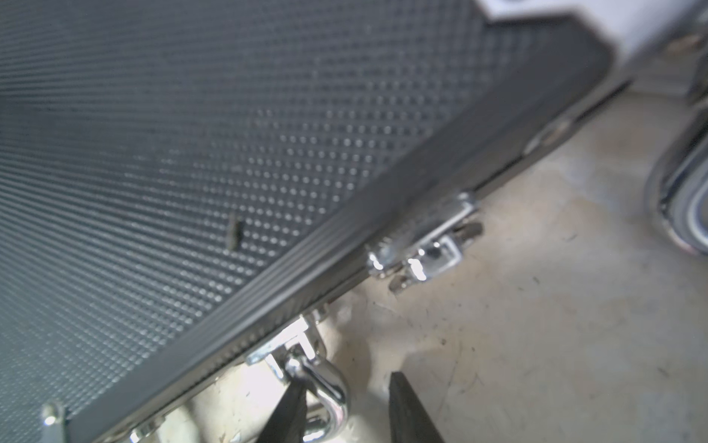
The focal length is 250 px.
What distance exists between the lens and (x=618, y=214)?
75 mm

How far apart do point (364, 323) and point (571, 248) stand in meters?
0.073

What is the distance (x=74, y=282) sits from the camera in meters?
0.097

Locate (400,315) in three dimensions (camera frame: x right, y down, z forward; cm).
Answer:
(1.7, 3.3, 9.5)

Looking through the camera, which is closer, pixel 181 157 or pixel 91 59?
pixel 181 157

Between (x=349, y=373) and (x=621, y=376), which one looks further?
(x=349, y=373)

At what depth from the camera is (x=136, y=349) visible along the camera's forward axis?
0.078 meters

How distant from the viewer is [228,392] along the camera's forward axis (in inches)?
4.79

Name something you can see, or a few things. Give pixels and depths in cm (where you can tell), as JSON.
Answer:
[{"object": "chrome latch", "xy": [423, 245]}, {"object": "chrome handle", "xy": [330, 386], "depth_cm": 9.4}]

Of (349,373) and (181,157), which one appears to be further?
(349,373)

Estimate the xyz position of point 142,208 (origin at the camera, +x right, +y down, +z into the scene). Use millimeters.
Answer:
(-63, -4, 75)

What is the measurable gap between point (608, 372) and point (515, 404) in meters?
0.027

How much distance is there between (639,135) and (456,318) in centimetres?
7.3

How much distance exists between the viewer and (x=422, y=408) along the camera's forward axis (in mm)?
72

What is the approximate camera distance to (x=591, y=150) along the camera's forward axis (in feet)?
0.257

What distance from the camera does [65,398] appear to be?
8.6cm

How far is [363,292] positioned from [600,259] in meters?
0.076

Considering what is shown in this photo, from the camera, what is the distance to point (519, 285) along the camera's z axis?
0.083 meters
